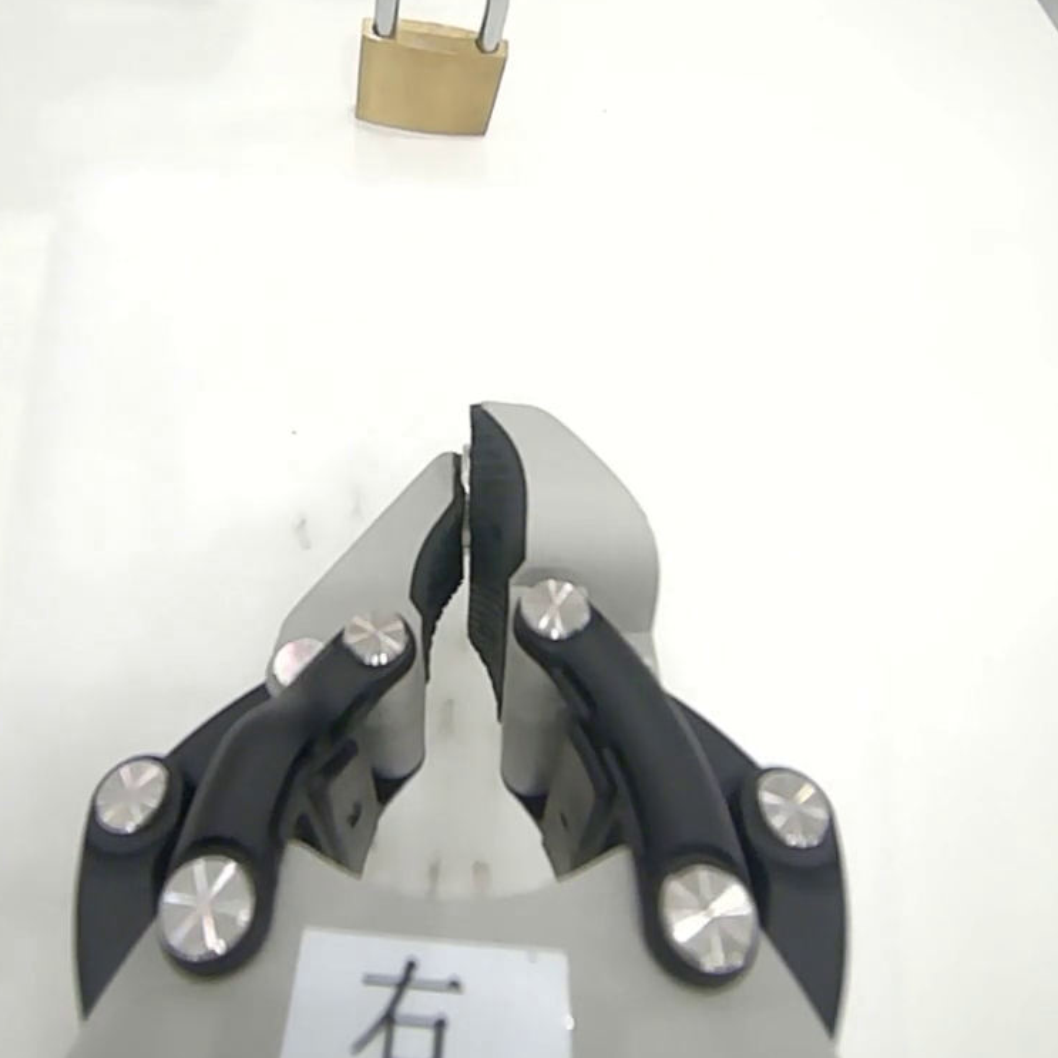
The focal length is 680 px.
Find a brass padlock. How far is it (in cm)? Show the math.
Pixel: (427, 77)
Edges: (363, 23), (501, 34)
Apparent size = sqrt((501 - 363)^2 + (34 - 23)^2) = 138 px
Actual size: about 4.1 cm
Distance from the camera = focal length * actual size / apparent size = 680 * 4.1 / 138 = 20.2 cm
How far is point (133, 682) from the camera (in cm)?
15.1
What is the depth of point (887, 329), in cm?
23.2
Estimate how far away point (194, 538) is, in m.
0.17
